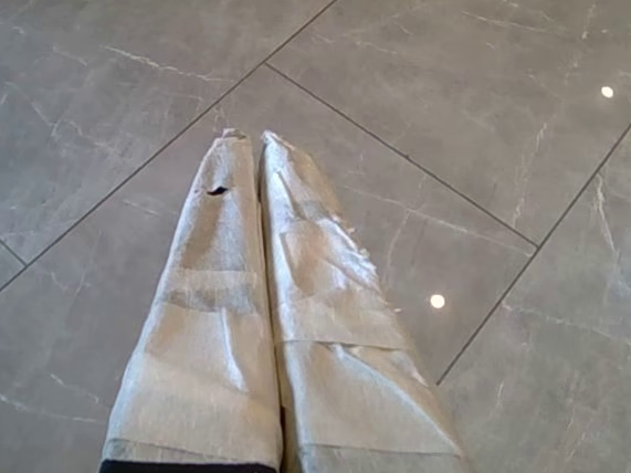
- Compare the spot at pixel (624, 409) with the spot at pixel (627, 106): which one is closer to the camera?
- The spot at pixel (624, 409)
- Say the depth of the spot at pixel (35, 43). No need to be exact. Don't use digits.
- Ninety-three centimetres
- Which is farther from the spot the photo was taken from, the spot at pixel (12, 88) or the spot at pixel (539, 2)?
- The spot at pixel (539, 2)
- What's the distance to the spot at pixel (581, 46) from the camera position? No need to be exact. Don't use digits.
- One hundred five centimetres
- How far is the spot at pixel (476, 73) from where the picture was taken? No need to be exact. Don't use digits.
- One hundred centimetres
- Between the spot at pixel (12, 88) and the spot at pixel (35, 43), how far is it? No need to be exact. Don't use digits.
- Nine centimetres
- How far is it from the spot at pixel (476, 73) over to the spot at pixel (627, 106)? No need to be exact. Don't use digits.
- Nineteen centimetres
